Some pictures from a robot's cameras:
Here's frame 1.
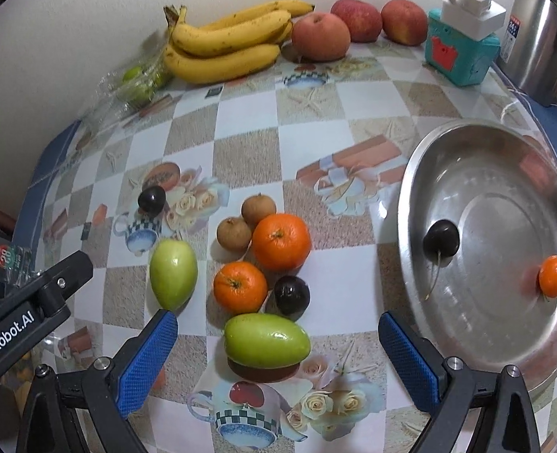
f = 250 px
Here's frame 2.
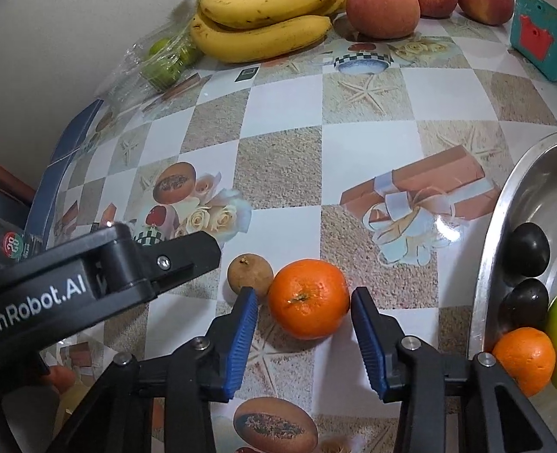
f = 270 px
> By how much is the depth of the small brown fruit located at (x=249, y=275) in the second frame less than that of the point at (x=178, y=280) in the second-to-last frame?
2 centimetres
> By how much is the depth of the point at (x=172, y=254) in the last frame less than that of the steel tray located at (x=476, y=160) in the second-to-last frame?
7 centimetres
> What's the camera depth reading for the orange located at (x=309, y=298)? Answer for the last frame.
11 centimetres
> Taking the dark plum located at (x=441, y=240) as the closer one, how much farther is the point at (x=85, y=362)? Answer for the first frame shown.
4 centimetres
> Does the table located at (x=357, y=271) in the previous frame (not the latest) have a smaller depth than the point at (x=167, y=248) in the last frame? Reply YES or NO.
NO
